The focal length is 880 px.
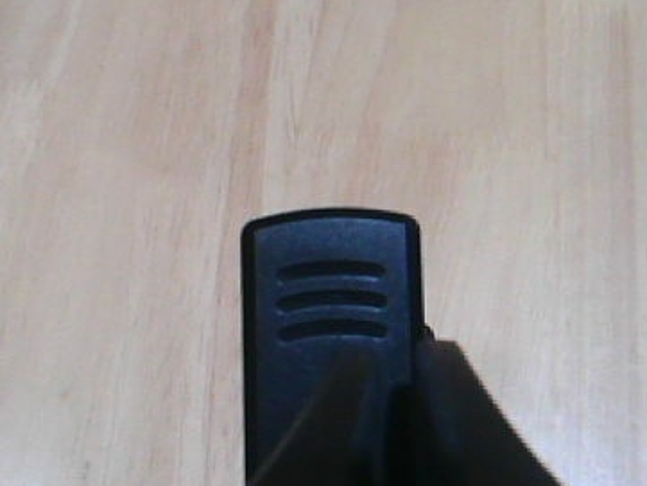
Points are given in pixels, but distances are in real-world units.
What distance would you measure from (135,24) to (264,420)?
0.603 ft

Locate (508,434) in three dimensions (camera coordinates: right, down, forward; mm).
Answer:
(19, 20, 92)

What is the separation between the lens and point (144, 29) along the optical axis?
0.955ft

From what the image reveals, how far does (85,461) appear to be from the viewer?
0.237 meters

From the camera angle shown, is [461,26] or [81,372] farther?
[461,26]

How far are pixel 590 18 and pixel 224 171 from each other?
0.405 feet

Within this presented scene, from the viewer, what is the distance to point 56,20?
0.977 ft

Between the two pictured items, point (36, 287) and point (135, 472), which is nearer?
point (135, 472)

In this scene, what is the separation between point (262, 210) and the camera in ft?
0.846

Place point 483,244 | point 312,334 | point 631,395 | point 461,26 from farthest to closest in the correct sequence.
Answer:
point 461,26, point 483,244, point 631,395, point 312,334

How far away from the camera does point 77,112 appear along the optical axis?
0.921 feet

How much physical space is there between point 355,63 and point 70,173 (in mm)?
92

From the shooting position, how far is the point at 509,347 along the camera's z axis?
0.233 meters

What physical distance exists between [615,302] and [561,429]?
37mm

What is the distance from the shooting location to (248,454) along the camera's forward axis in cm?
15.3

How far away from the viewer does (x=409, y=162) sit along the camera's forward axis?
258 millimetres

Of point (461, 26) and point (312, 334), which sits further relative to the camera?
point (461, 26)

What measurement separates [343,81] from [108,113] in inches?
2.88

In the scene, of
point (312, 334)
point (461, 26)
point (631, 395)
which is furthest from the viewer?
point (461, 26)

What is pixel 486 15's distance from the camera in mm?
276

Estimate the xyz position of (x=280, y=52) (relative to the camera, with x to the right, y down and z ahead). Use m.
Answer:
(-0.014, -0.060, 0.280)

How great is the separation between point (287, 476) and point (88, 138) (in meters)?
0.209

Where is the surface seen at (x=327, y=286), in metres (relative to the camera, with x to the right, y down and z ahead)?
(0.001, 0.007, 0.147)
